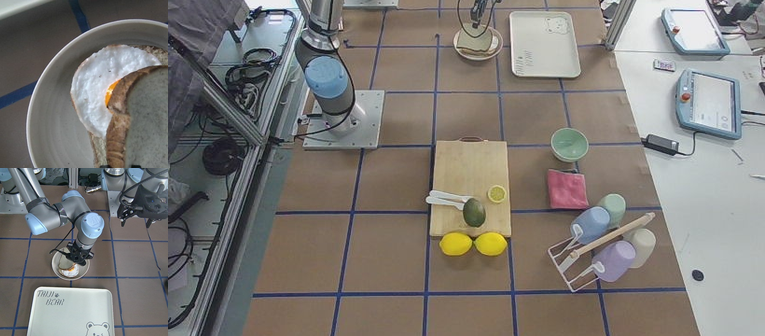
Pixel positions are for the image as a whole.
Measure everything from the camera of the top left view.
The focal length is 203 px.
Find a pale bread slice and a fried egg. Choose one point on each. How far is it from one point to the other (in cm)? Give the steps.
Pale bread slice: at (156, 144), depth ≈ 15.6 cm
Fried egg: at (93, 83), depth ≈ 17.6 cm
Offset across the image ≈ 7.0 cm
Depth offset = 17.6 - 15.6 = 2.0 cm
Distance = sqrt(offset across the image^2 + depth offset^2) = sqrt(7.0^2 + 2.0^2) = 7.3 cm
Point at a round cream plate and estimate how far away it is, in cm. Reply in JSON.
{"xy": [39, 131], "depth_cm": 18.2}
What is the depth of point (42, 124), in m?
0.184
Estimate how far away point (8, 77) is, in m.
0.188
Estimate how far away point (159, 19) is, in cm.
20.4
